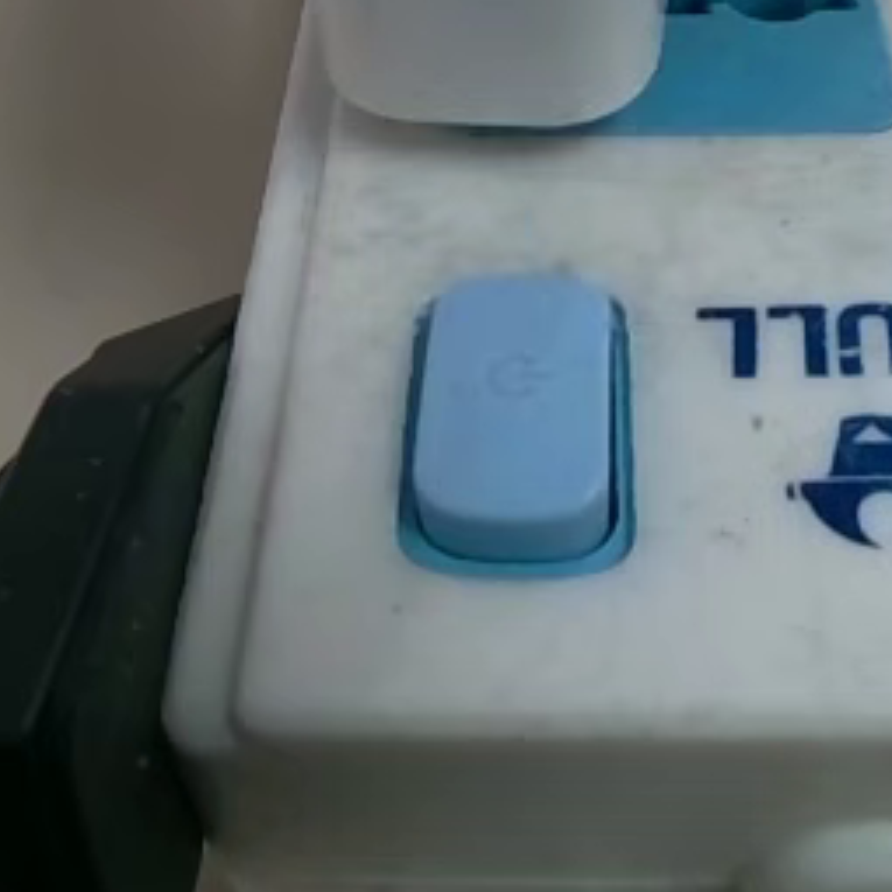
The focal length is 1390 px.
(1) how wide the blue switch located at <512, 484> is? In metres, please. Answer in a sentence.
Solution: The width of the blue switch located at <512, 484> is 0.012 m.
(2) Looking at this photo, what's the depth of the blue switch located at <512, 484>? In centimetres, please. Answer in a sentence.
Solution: The blue switch located at <512, 484> appears at a camera distance of 7.6 cm.
